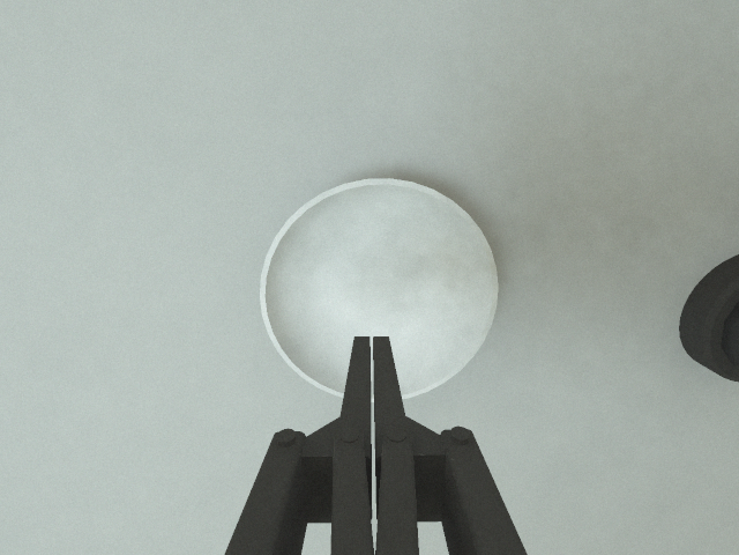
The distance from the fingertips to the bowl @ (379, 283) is 91 millimetres.
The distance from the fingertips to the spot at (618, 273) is 192 millimetres.
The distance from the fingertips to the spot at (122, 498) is 274 millimetres.
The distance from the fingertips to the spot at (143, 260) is 168 millimetres.
